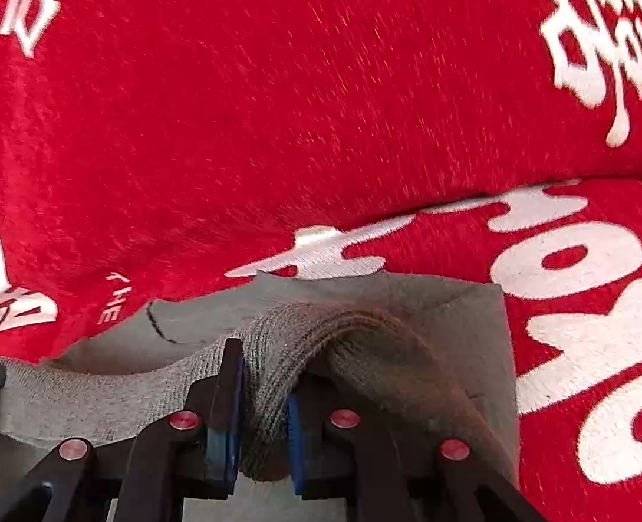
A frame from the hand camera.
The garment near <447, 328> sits 8.0 in from the camera.
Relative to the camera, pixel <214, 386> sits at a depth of 3.7 in.
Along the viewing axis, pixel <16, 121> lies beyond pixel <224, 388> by 7.0 in.
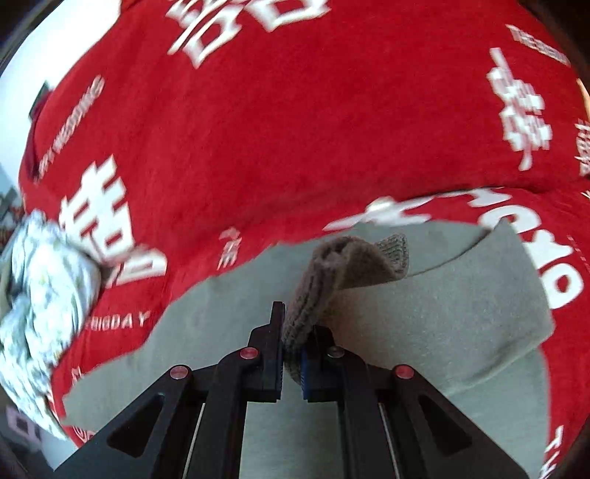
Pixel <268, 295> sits 10.6 in from the camera.
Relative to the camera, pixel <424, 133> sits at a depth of 8.6 in.
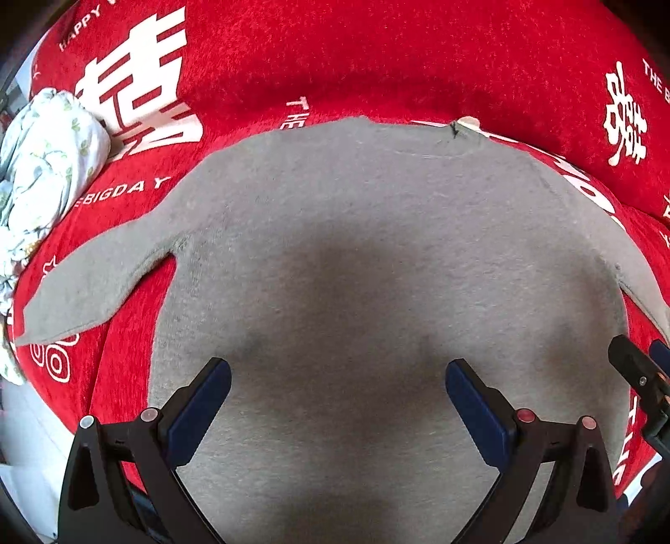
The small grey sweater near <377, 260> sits 6.7 in from the camera.
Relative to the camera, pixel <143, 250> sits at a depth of 7.2 in.
